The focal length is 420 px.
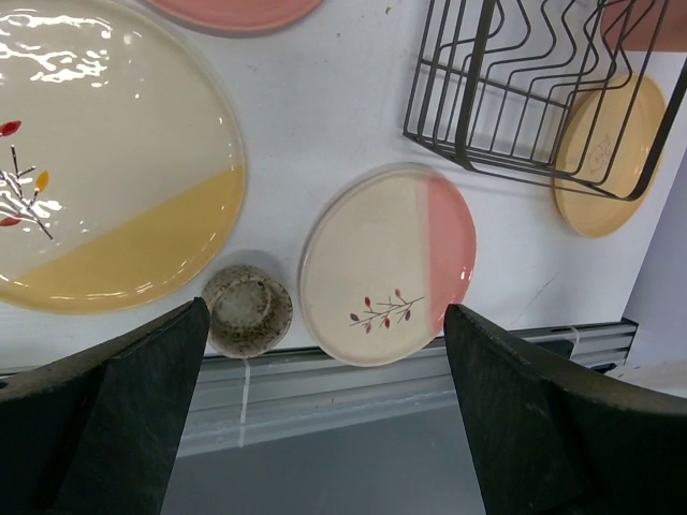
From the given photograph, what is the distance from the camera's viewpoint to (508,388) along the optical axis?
0.303ft

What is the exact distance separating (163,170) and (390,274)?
23.3cm

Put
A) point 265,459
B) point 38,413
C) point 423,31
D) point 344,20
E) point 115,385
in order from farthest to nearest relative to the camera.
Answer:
point 265,459
point 423,31
point 344,20
point 115,385
point 38,413

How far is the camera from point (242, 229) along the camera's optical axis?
349mm

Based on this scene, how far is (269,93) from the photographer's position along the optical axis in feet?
1.064

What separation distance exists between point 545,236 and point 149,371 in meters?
0.536

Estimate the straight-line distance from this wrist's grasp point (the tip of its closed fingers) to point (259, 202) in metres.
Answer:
0.219

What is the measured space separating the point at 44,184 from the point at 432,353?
0.417m

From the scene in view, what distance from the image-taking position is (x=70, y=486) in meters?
0.076

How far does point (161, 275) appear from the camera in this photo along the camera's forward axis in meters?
0.324

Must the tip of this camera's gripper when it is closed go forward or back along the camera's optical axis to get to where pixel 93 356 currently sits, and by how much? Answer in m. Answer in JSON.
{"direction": "back", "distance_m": 0.056}

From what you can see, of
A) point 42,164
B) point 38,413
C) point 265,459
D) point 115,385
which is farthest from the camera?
point 265,459

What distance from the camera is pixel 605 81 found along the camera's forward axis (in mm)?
442

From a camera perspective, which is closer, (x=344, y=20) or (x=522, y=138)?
(x=344, y=20)

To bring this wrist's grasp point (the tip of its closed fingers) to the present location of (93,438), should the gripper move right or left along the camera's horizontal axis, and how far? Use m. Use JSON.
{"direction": "left", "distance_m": 0.043}

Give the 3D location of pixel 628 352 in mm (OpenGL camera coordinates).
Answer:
(515, -166, -747)

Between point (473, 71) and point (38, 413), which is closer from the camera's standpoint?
point (38, 413)

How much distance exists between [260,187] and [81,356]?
10.39 inches

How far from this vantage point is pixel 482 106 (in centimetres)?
42.1

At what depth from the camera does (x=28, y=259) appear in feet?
0.928

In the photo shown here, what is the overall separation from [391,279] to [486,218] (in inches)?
5.51

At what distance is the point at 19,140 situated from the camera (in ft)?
0.858

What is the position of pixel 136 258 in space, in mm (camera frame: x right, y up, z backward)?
(-153, 2, -313)

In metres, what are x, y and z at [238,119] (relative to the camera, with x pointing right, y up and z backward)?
(-0.079, 0.108, -0.320)

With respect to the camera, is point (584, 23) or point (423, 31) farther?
point (584, 23)

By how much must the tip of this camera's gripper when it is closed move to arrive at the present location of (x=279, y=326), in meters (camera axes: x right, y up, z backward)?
(-0.047, -0.039, -0.209)

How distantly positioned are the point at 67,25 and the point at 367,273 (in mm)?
298
